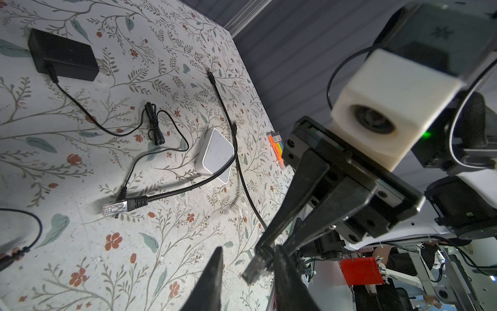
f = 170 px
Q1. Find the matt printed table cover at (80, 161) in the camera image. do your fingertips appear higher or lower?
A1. lower

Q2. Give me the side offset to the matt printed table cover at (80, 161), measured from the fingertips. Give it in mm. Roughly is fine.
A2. 185 millimetres to the left

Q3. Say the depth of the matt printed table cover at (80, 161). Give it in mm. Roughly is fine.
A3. ~194 millimetres

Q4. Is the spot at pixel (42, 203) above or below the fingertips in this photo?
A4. above

